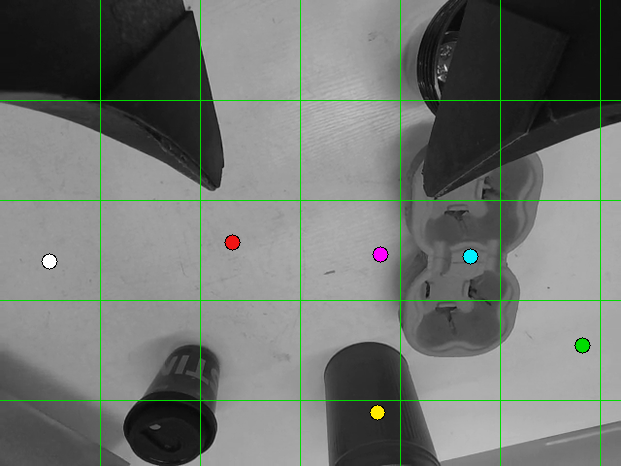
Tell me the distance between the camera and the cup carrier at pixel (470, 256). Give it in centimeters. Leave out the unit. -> 33.3
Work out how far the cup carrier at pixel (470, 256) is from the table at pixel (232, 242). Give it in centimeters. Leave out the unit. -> 23.0
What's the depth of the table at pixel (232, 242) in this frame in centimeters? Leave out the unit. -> 39.7
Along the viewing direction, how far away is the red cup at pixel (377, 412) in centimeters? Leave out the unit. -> 36.5
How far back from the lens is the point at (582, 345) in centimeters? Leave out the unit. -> 45.9
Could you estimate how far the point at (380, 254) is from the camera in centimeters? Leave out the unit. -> 40.5
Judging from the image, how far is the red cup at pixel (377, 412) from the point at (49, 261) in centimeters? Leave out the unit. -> 37.3
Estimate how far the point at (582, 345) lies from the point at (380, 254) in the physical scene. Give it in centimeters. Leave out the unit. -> 28.6
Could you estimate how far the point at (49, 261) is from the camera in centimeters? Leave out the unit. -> 40.2
